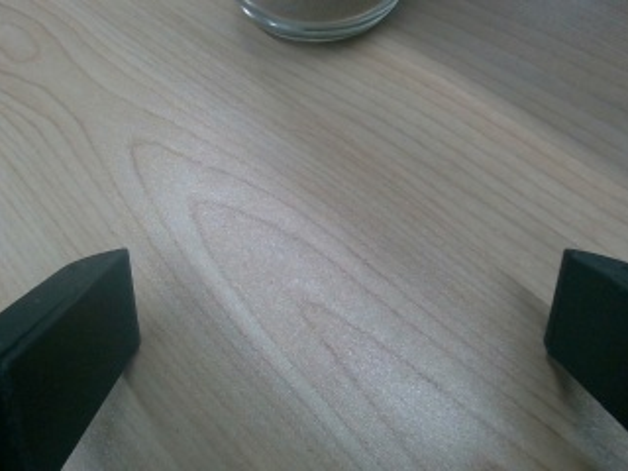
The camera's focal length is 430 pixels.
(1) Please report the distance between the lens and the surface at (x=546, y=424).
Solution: That's 0.120 metres.
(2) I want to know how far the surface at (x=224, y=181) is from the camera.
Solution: Around 0.156 metres.
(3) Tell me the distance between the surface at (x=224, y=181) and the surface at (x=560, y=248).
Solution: approx 0.118 metres
